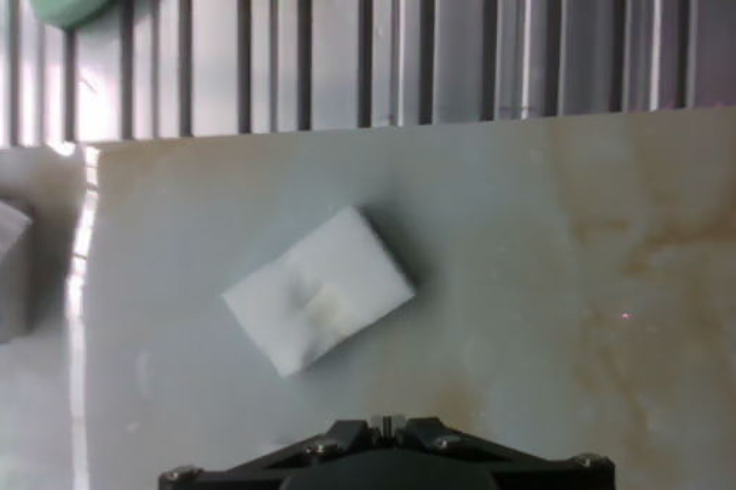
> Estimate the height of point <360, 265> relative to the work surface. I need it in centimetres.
2.7 cm.
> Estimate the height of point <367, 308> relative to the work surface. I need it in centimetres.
2.7 cm.
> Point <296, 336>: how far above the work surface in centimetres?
2.6 cm.
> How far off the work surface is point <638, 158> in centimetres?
0.0 cm.
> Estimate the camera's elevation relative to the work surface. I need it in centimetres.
42.0 cm.
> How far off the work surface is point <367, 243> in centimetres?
2.7 cm.
